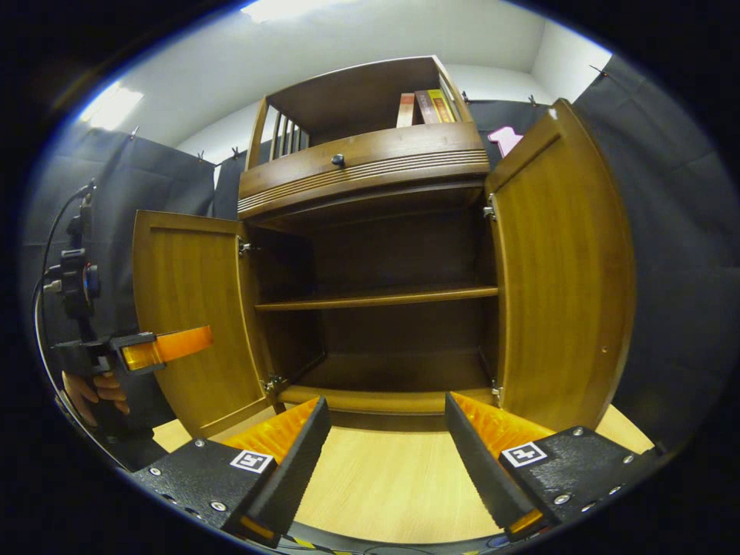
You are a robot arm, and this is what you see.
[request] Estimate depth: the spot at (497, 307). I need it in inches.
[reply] 17.8 inches, roughly.
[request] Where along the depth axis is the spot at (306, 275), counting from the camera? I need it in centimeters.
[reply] It's 86.6 centimeters away.
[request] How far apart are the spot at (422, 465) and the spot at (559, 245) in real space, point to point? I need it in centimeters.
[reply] roughly 53.2 centimeters
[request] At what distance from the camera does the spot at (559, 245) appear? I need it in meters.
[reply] The camera is 0.204 meters from the spot at (559, 245).
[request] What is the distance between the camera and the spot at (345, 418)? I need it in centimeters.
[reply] The spot at (345, 418) sits about 61.6 centimeters away.
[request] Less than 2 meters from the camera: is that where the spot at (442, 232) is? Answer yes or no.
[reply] yes
